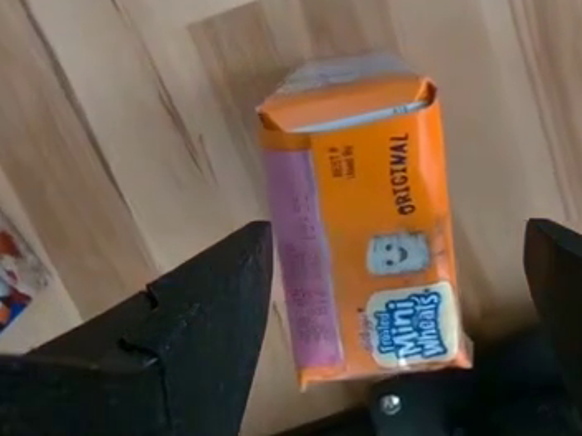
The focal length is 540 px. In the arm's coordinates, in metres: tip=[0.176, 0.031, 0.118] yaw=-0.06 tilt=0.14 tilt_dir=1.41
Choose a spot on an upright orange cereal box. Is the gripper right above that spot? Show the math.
Upright orange cereal box: at (361, 240)
Going straight down, the gripper lands at: (402, 224)
Offset right in the picture ~ -0.009 m
Offset up in the picture ~ -0.004 m
Picture right, in the arm's axes = (cos(yaw), sin(yaw)) = (cos(-0.06), sin(-0.06)) = (0.998, -0.060)
Picture up, in the arm's axes = (-sin(yaw), cos(yaw)) = (0.060, 0.998)
Move = offset right * picture right + offset up * picture up = -0.009 * (0.998, -0.060) + (-0.004) * (0.060, 0.998) = (-0.009, -0.003) m
Target = tip + move = (0.176, 0.031) + (-0.009, -0.003) = (0.167, 0.028) m
Distance to move = sqrt((-0.009)**2 + (-0.003)**2) = 0.009 m
Lined up (within 0.02 m)? 0.009 < 0.02, so yes
